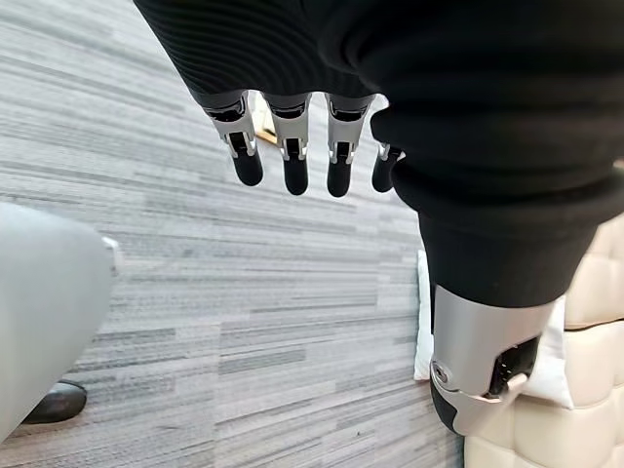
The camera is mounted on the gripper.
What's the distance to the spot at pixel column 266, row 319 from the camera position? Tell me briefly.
It's about 69.7 cm away.
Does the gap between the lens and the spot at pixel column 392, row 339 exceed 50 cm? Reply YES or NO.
YES.
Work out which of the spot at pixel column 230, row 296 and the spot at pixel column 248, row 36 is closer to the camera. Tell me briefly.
The spot at pixel column 248, row 36 is closer to the camera.
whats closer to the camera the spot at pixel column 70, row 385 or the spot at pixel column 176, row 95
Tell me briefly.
It's the spot at pixel column 70, row 385.
